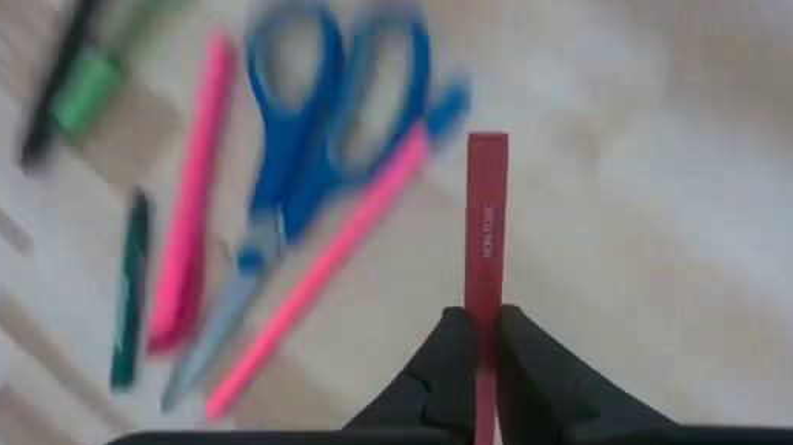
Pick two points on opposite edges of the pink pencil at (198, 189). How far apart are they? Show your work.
True size: about 13.4 cm
Edge pixels: (166, 348), (229, 37)
Size in the image = sqrt((229 - 166)^2 + (348 - 37)^2) = 317 px
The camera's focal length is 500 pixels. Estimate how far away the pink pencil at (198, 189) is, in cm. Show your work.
Distance from the camera = focal length * true size / size in the image = 500 * 13.4 / 317 = 21.1 cm
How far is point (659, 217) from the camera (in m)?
0.187
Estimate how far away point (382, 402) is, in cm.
6.6
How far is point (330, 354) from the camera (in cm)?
20.7
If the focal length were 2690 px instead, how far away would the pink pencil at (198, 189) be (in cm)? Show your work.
Distance from the camera = focal length * true size / size in the image = 2690 * 13.4 / 317 = 113.7 cm
